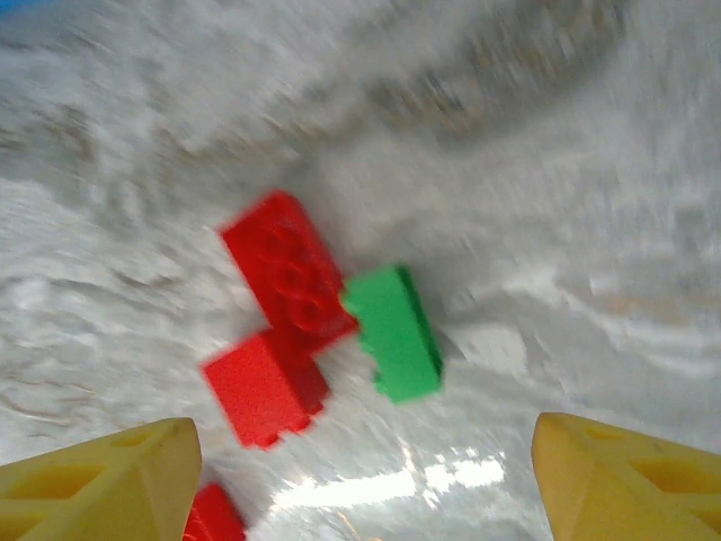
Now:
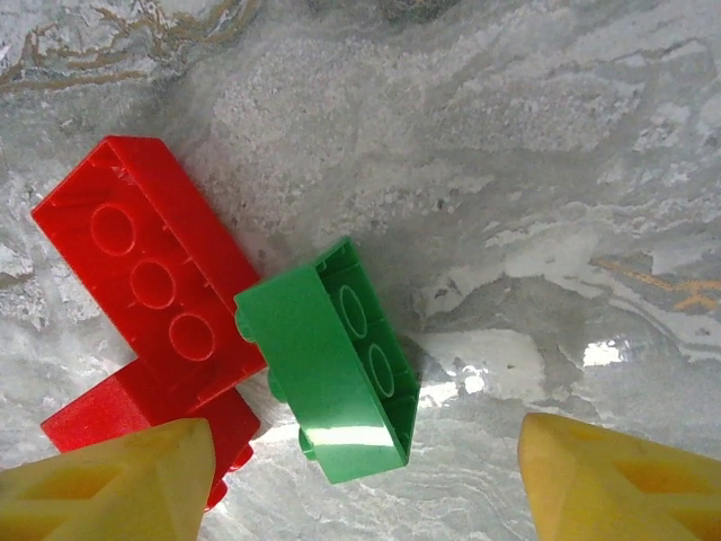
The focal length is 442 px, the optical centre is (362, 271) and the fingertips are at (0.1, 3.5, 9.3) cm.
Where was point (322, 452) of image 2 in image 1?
[391, 382]
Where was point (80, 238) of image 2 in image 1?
[249, 251]
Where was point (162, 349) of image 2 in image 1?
[285, 323]
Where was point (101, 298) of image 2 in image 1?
[254, 287]
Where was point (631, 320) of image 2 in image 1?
[580, 322]
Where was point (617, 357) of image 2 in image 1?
[573, 346]
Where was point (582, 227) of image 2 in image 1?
[551, 262]
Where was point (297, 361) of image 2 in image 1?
[382, 325]
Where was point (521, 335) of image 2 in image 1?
[510, 328]
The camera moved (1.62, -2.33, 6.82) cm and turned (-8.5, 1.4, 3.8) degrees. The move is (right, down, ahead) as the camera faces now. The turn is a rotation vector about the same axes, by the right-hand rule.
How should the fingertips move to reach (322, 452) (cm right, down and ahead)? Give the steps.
Same point in image 1: (391, 382)
Lens distortion: small
Without the rotation = (391, 382) rotated by (8.5, -1.4, -3.8) degrees = (385, 313)
Shift in y = 313 - 452 = -139 px
Pixels from centre = 313 - 271 = 42 px
Depth = (focal length * move down - pixels from centre * move ahead) / shift = (442 * (-2.33) - 42 * 6.82) / (-139) = (-1029.86 - 286.44) / (-139) = -1316.3 / (-139) = 9.5 cm
Right of the camera = (x - centre x) * depth / focal length = (322 - 362) * 9.5 / 442 = -0.9 cm
Down from the camera = (y - centre y) * depth / focal length = (452 - 271) * 9.5 / 442 = 3.9 cm
Offset = (right, down, depth) - fingertips = (-0.9, 3.9, 9.5) - (0.1, 3.5, 9.3) = (-1.0, 0.4, 0.2) cm
If I closed now, would that point be between the fingertips? yes
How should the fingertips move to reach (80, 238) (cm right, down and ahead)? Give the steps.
Same point in image 1: (249, 251)
Lens distortion: small
Without the rotation = (249, 251) rotated by (8.5, -1.4, -3.8) degrees = (232, 192)
Shift in x = 232 - 80 = 152 px
Pixels from centre = 232 - 362 = -130 px
Depth = (focal length * move right - pixels from centre * move ahead) / shift = (442 * 1.62 - (-130) * 6.82) / 152 = (716.04 - (-886.6)) / 152 = 1602.64 / 152 = 10.5 cm
Right of the camera = (x - centre x) * depth / focal length = (80 - 362) * 10.5 / 442 = -6.7 cm
Down from the camera = (y - centre y) * depth / focal length = (238 - 271) * 10.5 / 442 = -0.8 cm
Offset = (right, down, depth) - fingertips = (-6.7, -0.8, 10.5) - (0.1, 3.5, 9.3) = (-6.8, -4.3, 1.2) cm
If I closed now, would that point be between the fingertips? no
